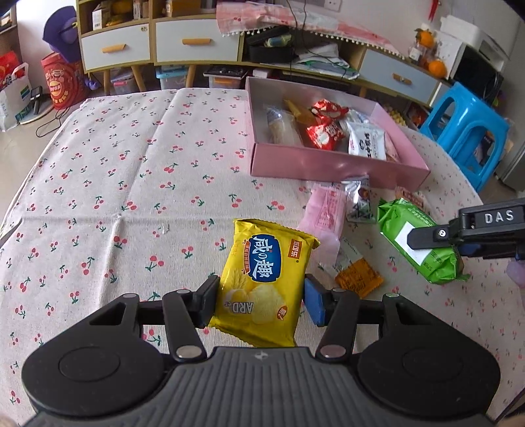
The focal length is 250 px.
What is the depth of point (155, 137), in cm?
28.9
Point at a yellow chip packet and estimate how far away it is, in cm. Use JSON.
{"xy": [258, 306], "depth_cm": 13.2}
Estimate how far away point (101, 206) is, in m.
0.216
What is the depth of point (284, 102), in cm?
37.5
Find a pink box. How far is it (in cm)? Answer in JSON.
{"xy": [272, 160], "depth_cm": 24.8}
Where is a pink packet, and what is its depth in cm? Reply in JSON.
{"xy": [323, 220], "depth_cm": 19.8}
